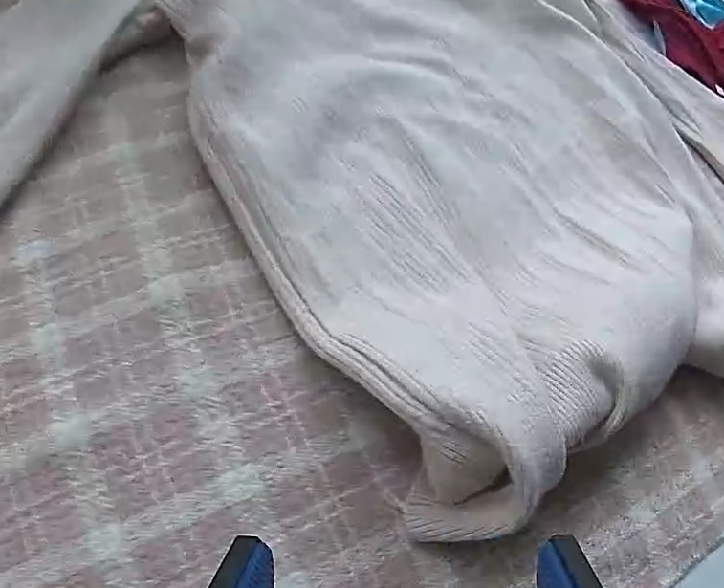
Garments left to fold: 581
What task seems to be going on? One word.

Folding

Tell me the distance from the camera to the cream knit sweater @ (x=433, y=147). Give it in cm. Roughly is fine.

28

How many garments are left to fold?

581 garments

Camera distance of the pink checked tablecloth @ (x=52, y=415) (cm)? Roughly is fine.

17

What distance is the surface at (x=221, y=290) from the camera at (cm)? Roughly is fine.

21

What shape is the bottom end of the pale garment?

It is bunched up, with a narrow band curling into a loop.

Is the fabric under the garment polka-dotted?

No, it's checked.

